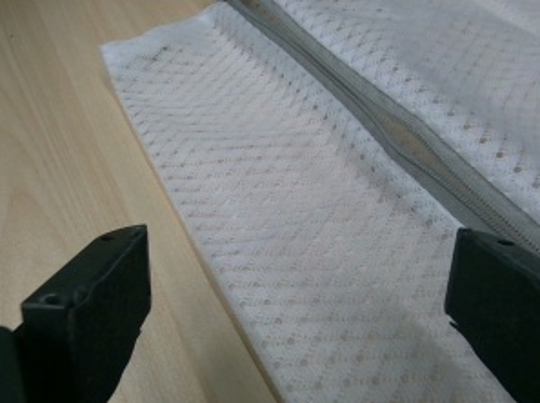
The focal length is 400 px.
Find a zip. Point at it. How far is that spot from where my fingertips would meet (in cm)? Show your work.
Where the fingertips would meet: at (290, 240), depth ≈ 11.2 cm
Zip: at (420, 155), depth ≈ 13.5 cm
Forward = object depth - fingertip depth = 13.5 - 11.2 = 2.3 cm
Right of the fingertips ≈ 4.6 cm
Down from the fingertips ≈ -2.8 cm
Total distance = √(forward² + right² + down²) = √(2.3² + 4.6² + (-2.8)²) = 5.9 cm
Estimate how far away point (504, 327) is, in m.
0.07
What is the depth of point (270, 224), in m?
0.14
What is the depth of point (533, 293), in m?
0.07
